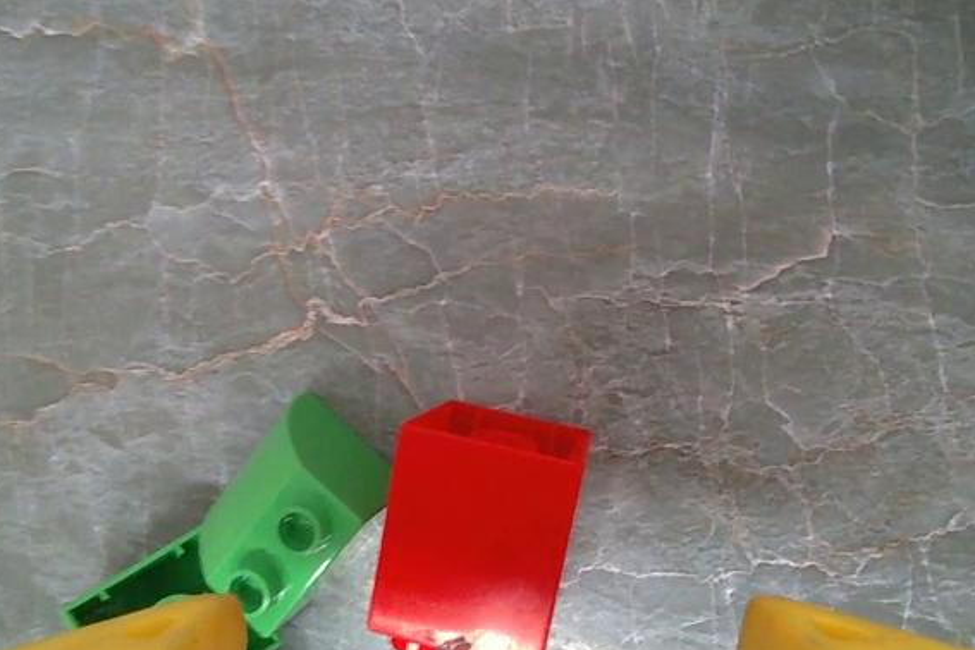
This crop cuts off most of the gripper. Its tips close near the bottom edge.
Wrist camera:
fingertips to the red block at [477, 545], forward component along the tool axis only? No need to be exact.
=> 2 centimetres
